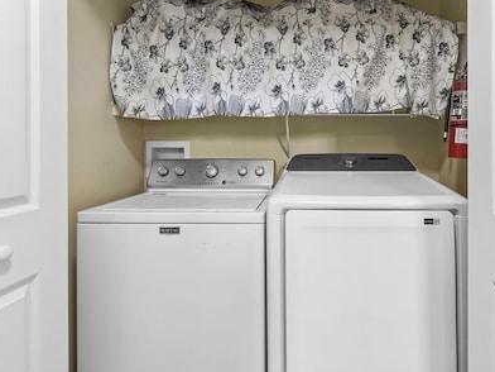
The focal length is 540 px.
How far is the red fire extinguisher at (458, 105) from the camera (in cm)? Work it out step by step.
Opposite edges: (465, 62), (465, 159)
Physical span ≈ 38.9 cm
Span in the image = 159 - 62 = 97 px
Depth = focal length · physical span / span in the image = 540 · 38.9 / 97 = 216.6 cm
